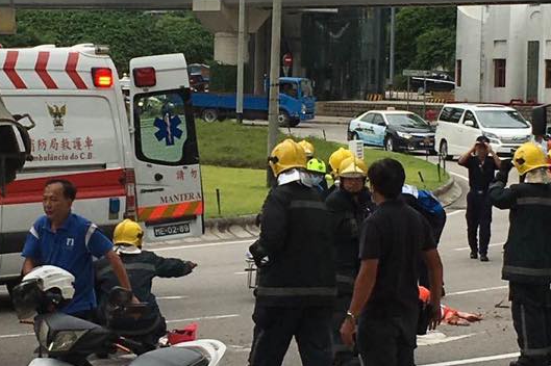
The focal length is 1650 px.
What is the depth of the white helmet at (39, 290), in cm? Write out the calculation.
Endpoints: (12, 292), (74, 292)
Physical size ≈ 27.3 cm
Apparent size = 74 - 12 = 62 px
Depth = focal length * physical size / apparent size = 1650 * 27.3 / 62 = 726.5 cm
